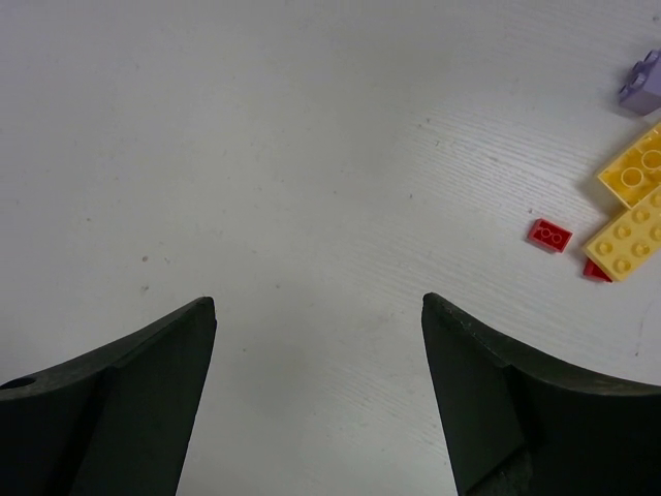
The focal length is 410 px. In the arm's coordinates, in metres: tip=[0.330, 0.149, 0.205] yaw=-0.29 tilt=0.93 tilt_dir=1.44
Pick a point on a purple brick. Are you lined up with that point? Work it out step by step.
Purple brick: at (638, 95)
Where the gripper would land, going straight down: (375, 283)
Gap right in the picture ≈ 0.178 m
Gap up in the picture ≈ 0.123 m
Picture right, in the arm's axes = (cos(yaw), sin(yaw)) = (cos(-0.29), sin(-0.29)) = (0.958, -0.286)
Picture up, in the arm's axes = (-sin(yaw), cos(yaw)) = (0.286, 0.958)
Move = gap right × picture right + gap up × picture up = 0.178 × (0.958, -0.286) + 0.123 × (0.286, 0.958) = (0.206, 0.067) m
Target = tip + move = (0.330, 0.149) + (0.206, 0.067) = (0.536, 0.216) m
Length of the move = √(0.206² + 0.067²) = 0.217 m
Lined up (within 0.02 m)? 0.217 ≥ 0.02, so no
